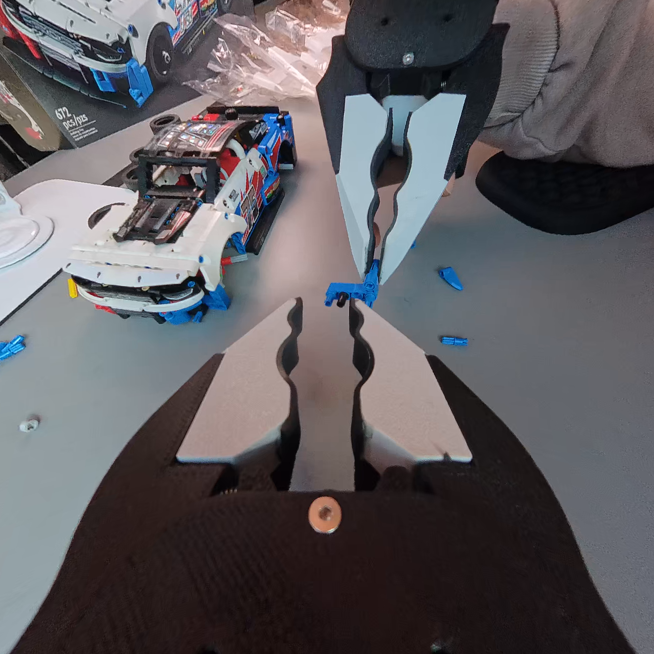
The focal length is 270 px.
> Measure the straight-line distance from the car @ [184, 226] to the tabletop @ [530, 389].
It comes to 26.9 cm.
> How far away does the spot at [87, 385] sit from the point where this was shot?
The depth is 19.5 cm.
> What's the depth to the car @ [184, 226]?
21.4 cm.
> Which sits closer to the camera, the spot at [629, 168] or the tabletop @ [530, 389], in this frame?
Closer: the tabletop @ [530, 389]
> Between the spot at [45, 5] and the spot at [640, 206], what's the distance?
My estimate is 66.6 cm.
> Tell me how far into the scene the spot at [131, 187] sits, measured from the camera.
I'd estimate 32.3 cm.
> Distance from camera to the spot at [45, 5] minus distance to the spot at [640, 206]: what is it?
8.7 cm.
